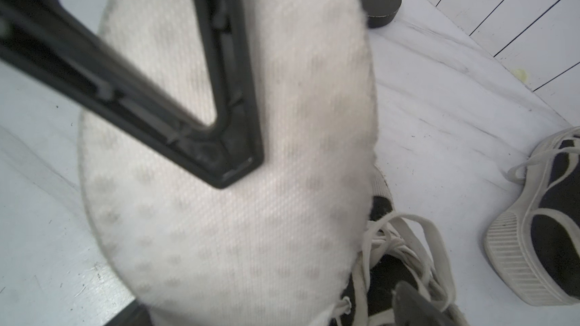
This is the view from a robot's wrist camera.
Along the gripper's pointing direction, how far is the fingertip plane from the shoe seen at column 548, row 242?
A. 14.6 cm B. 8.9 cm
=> B
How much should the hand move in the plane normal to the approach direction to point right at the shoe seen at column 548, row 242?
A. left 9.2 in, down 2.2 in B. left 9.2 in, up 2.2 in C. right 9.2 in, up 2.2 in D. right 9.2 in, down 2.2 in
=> D
